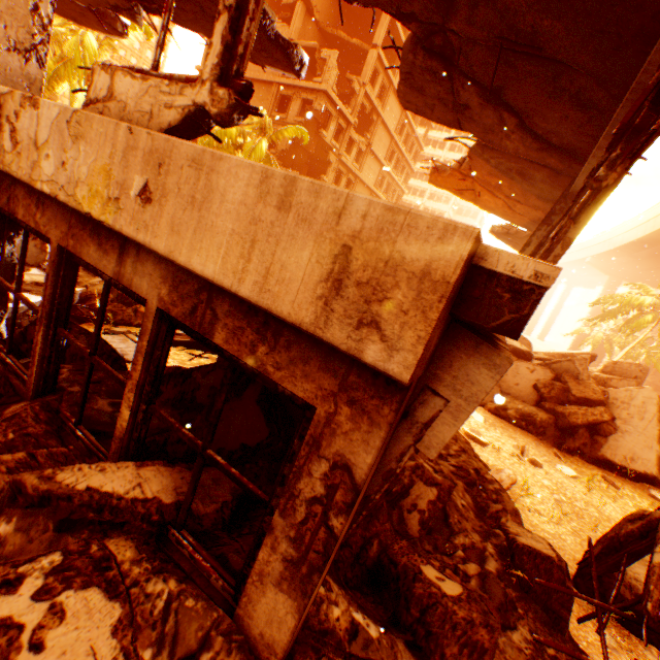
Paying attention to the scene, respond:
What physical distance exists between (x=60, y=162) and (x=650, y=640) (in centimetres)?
770

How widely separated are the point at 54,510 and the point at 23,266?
2.58 m

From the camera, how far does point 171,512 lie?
2.46 metres

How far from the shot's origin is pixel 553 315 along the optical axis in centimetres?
7006

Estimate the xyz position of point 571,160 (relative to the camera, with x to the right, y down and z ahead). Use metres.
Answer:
(3.64, -2.55, 4.96)

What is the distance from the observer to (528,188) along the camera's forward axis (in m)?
7.05

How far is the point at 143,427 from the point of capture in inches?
100

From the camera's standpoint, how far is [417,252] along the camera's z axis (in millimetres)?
1351

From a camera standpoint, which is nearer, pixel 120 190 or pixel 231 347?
pixel 231 347

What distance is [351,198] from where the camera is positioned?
1470 mm

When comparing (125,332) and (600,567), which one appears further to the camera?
(125,332)

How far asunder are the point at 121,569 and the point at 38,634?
0.43m

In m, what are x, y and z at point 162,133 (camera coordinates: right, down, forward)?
(-1.08, -1.27, 2.13)

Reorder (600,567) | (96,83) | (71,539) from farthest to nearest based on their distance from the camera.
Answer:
(600,567)
(96,83)
(71,539)

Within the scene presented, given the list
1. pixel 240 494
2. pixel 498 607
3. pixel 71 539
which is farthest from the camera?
pixel 498 607

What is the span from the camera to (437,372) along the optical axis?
1.78m

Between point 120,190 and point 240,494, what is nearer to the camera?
point 120,190

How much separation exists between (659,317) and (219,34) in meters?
36.7

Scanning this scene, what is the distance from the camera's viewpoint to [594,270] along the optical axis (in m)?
54.6

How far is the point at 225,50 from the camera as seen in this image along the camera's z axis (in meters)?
1.90

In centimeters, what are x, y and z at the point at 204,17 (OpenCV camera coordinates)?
(-216, -539, 568)

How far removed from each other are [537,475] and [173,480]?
25.3 ft

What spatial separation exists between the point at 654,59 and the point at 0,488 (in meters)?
5.42
